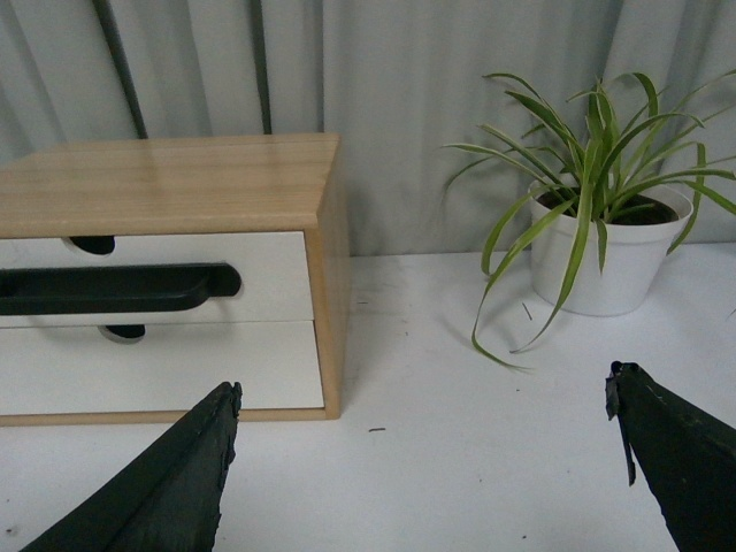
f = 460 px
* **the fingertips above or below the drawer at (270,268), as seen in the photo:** below
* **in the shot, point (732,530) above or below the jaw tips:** below
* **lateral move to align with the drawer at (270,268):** 8.0 cm to the left
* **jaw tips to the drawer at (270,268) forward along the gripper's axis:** 22.0 cm
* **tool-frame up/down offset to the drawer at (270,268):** 9.0 cm down
